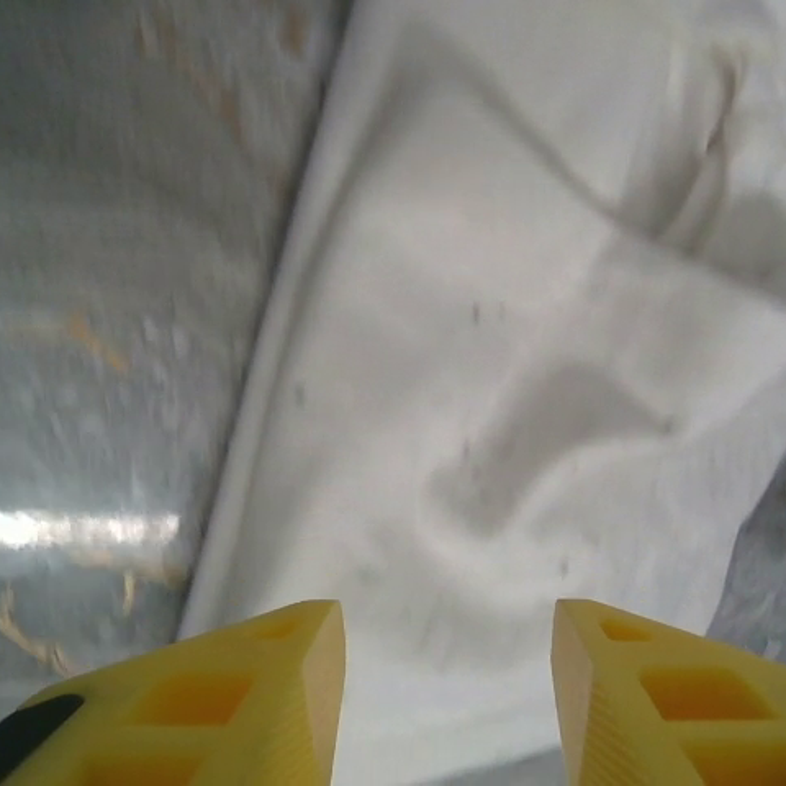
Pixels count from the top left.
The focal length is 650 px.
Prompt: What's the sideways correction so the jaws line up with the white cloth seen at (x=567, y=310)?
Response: right by 3.2 centimeters

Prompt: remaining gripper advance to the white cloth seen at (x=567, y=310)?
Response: roughly 9.8 centimeters

